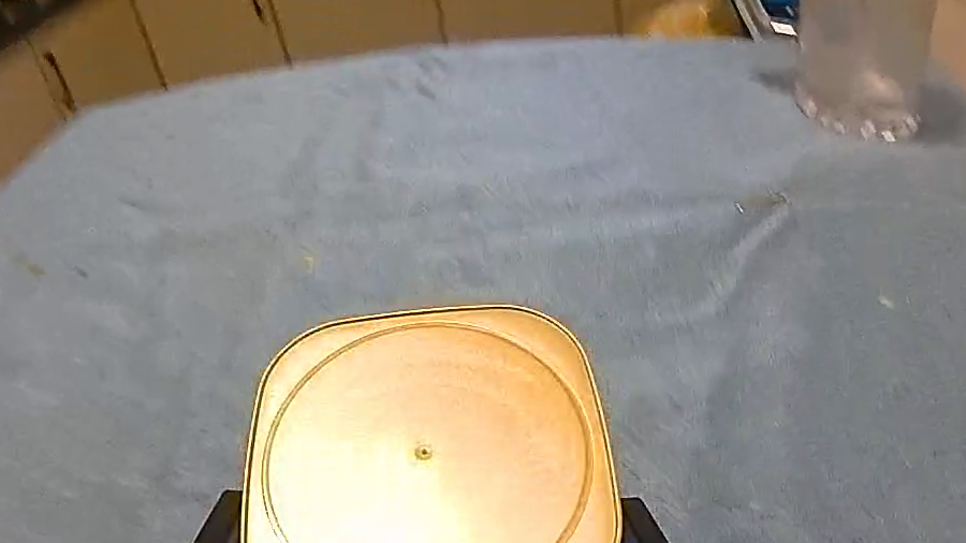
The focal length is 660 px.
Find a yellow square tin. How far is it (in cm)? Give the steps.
Position in the image: (430, 490)
Edges: (243, 504), (613, 473)
Size in pixels = sqrt((613 - 243)^2 + (504 - 473)^2) = 371 px
True size ≈ 6.2 cm
Distance from the camera = focal length * true size / size in pixels = 660 * 6.2 / 371 = 11.0 cm
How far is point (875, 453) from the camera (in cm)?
16.0
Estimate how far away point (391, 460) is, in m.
0.109
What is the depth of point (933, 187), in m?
0.244
